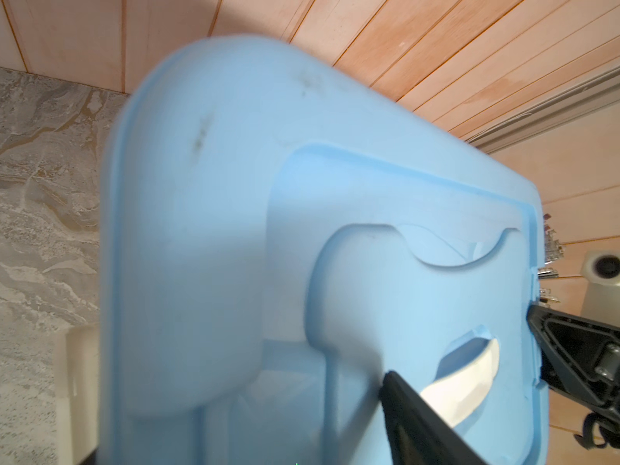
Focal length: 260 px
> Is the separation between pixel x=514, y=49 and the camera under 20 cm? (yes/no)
No.
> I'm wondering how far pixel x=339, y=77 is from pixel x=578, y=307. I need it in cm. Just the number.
65
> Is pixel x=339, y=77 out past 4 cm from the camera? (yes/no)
Yes.
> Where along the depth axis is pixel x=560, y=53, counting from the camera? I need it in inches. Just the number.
15
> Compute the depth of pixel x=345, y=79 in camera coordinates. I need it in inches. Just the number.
3
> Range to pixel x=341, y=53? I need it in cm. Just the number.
30
